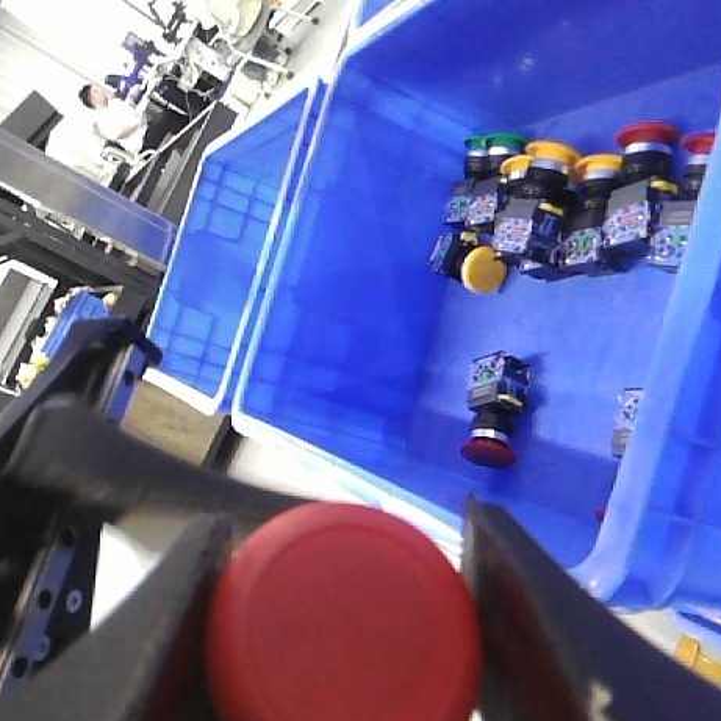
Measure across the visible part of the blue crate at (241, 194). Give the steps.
Actual size ~ 32.0 cm
Edges: (180, 396), (266, 116)
Apparent size = sqrt((266 - 180)**2 + (396 - 116)**2) = 293 px
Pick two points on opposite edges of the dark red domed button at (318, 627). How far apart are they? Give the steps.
Actual size ~ 3.4 cm
Edges: (210, 627), (477, 627)
Apparent size = 477 - 210 = 267 px
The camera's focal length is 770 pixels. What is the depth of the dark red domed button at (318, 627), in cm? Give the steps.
Depth = focal length * actual size / apparent size = 770 * 3.4 / 267 = 9.8 cm
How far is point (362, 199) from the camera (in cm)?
64.9
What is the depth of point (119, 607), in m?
0.09
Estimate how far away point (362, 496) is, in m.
0.40
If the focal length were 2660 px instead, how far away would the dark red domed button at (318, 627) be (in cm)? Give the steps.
Depth = focal length * actual size / apparent size = 2660 * 3.4 / 267 = 33.9 cm
